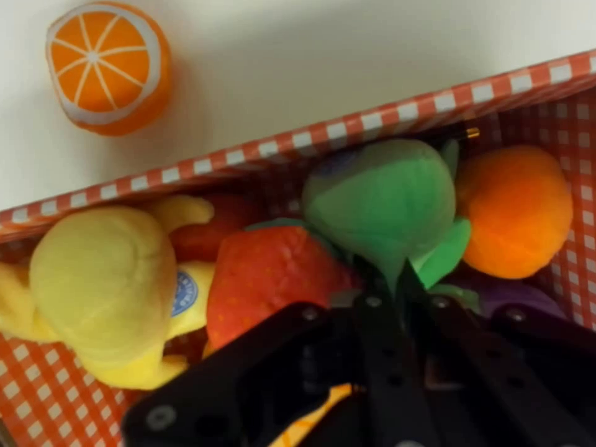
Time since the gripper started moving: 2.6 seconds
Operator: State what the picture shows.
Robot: The picture shows a black gripper over a checkered box of colorful plush toys, with an orange-slice toy on the white surface beside it.
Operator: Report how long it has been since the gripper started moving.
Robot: It has been 2.6 seconds since the gripper started moving.
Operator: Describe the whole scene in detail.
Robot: A red-and-white checkered box holds a jumble of soft toys in yellow, red, green, orange and purple. A toy with an orange-slice design sits on the white surface outside the box. A dark gripper reaches in from the bottom of the view, over the toys.
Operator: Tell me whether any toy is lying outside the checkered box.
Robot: Yes, one is.
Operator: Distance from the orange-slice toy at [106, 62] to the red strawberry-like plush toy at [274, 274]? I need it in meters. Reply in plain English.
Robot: ~0.11 m
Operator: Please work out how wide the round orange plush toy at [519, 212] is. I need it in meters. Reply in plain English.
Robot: That'd be about 0.04 m.
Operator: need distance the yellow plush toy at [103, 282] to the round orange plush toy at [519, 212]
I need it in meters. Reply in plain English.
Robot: About 0.15 m.
